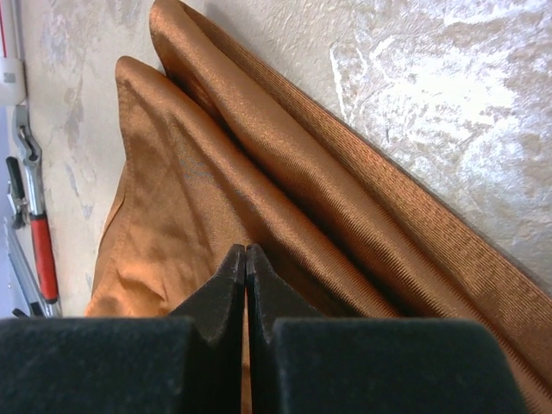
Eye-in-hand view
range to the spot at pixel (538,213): 8.5 centimetres
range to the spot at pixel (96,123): 26.4 centimetres
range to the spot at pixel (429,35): 9.6 centimetres
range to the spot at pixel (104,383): 3.0 centimetres
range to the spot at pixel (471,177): 9.4 centimetres
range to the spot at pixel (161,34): 15.4 centimetres
